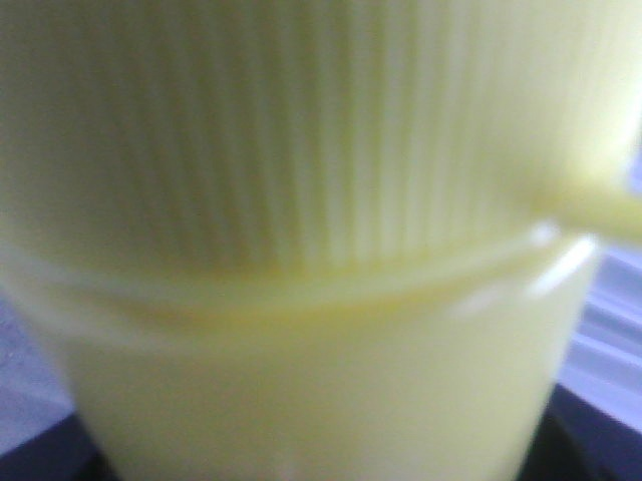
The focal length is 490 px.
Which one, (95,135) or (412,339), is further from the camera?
(412,339)

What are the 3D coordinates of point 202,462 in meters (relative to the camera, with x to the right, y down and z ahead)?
(-0.015, 0.031, 0.066)

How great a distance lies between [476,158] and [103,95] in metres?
0.11

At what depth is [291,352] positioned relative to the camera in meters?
0.10

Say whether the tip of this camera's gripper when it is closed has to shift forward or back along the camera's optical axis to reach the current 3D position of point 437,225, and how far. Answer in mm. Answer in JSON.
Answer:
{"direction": "forward", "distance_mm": 33}

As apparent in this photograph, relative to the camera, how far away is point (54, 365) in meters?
0.10

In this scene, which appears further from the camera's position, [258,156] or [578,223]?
[578,223]

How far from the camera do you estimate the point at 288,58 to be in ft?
0.34

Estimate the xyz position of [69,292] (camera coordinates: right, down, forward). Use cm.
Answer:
(-4.5, 1.1, 8.9)

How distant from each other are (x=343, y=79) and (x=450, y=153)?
0.142 feet

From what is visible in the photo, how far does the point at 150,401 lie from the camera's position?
102mm

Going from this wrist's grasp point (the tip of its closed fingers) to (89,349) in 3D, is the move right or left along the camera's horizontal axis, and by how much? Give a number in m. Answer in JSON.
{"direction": "left", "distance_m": 0.043}

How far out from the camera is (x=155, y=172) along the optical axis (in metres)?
0.08

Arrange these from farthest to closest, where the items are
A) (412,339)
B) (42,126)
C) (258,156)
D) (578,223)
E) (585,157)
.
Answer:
(578,223), (585,157), (412,339), (258,156), (42,126)

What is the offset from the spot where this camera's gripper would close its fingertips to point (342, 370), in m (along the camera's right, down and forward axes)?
(0.003, 0.002, 0.002)

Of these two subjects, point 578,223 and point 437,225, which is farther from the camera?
point 578,223

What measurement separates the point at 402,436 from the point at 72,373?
0.186 ft

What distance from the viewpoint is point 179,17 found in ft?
0.33

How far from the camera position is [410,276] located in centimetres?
15.1

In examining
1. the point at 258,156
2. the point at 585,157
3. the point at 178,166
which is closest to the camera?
the point at 178,166

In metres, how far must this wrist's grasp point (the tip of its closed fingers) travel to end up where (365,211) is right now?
0.04

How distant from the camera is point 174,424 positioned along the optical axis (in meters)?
0.10

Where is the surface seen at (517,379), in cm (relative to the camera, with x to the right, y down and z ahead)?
(5.9, 4.5, 14.8)

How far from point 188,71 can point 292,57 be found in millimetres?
22

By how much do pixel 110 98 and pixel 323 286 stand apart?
0.07 m

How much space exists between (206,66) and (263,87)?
0.01 m

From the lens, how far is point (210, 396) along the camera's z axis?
0.372 ft
